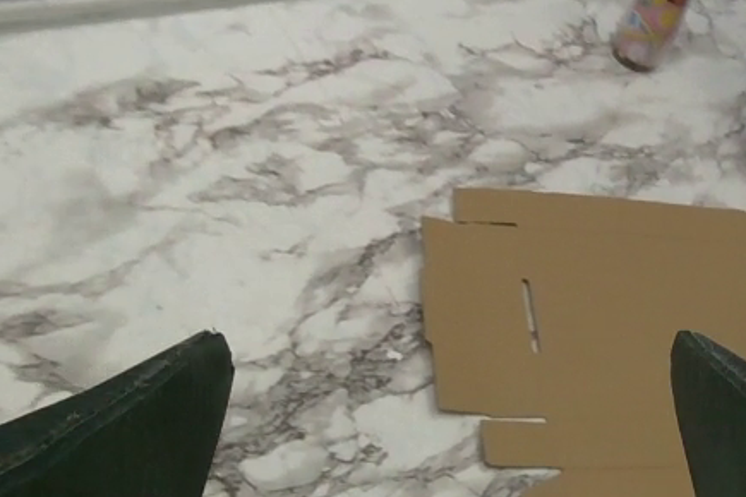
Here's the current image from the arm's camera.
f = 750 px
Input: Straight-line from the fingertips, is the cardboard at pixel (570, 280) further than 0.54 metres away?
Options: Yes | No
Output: No
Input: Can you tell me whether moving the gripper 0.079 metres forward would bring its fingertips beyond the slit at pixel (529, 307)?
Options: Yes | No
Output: No
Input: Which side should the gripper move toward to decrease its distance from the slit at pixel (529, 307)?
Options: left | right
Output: right
